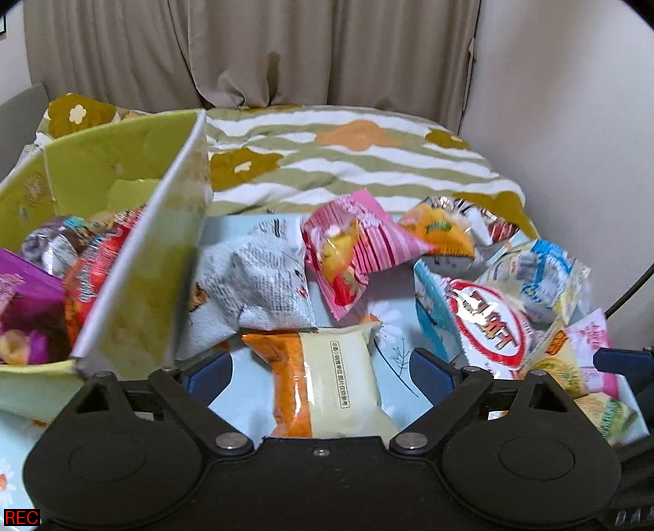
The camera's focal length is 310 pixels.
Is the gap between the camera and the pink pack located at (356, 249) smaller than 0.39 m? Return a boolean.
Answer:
true
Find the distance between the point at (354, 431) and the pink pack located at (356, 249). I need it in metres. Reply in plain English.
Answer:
Straight-line distance, the point at (354, 431) to the pink pack located at (356, 249): 0.141 m.
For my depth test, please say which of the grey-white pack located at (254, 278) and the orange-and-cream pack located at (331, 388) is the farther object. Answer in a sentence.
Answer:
Between the grey-white pack located at (254, 278) and the orange-and-cream pack located at (331, 388), the more distant from the lens is the grey-white pack.
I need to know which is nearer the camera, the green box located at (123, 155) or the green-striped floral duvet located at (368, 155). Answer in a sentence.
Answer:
For the green box located at (123, 155) versus the green-striped floral duvet located at (368, 155), closer to the camera is the green box.
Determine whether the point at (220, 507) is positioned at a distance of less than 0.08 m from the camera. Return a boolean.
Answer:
true
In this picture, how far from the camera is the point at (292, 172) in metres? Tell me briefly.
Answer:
The point at (292, 172) is at a depth of 0.723 m.
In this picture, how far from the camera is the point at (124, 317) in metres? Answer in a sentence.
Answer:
The estimated depth of the point at (124, 317) from the camera is 0.130 m.
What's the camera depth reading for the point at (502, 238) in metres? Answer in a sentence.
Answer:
The z-distance from the camera to the point at (502, 238) is 0.262 m.
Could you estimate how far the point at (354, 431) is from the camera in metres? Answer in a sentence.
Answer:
Judging by eye, the point at (354, 431) is 0.152 m from the camera.
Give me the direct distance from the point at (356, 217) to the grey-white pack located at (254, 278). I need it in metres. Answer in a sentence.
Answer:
The vector from the point at (356, 217) to the grey-white pack located at (254, 278) has a length of 0.099 m.
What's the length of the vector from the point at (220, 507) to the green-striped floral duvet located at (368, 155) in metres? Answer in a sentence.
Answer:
Going straight from the point at (220, 507) to the green-striped floral duvet located at (368, 155) covers 0.903 m.
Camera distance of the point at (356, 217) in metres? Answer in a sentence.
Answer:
The point at (356, 217) lies at roughly 0.245 m from the camera.
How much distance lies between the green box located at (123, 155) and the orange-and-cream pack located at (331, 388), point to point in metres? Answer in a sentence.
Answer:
The segment joining the green box located at (123, 155) and the orange-and-cream pack located at (331, 388) has a length of 0.352 m.
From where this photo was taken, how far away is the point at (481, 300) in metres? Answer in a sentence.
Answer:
Along the camera's viewing axis, the point at (481, 300) is 0.186 m out.
